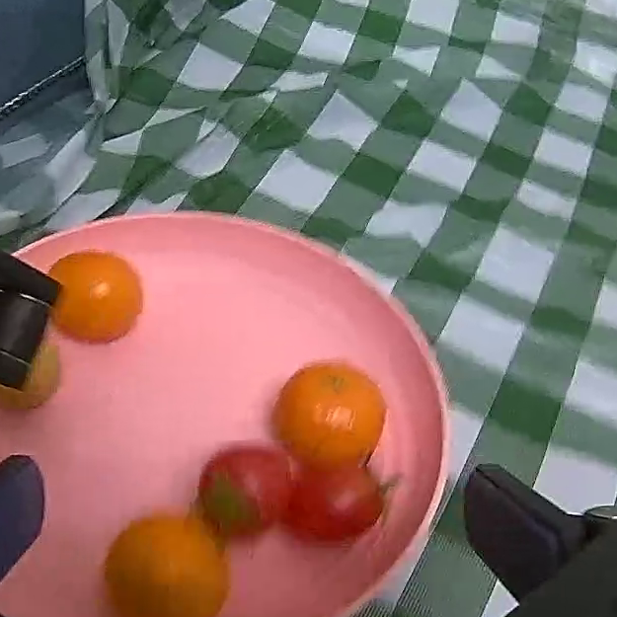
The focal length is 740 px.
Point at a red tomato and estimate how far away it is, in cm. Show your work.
Pixel: (243, 492)
Edge pixels: (198, 490), (291, 490)
Size in pixels = 291 - 198 = 93 px
Real size ≈ 3.0 cm
Distance = focal length * real size / size in pixels = 740 * 3.0 / 93 = 23.9 cm
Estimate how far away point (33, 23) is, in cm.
36.6
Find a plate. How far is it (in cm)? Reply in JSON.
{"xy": [243, 300], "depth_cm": 31.1}
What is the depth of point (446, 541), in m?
0.244
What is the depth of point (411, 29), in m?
0.484
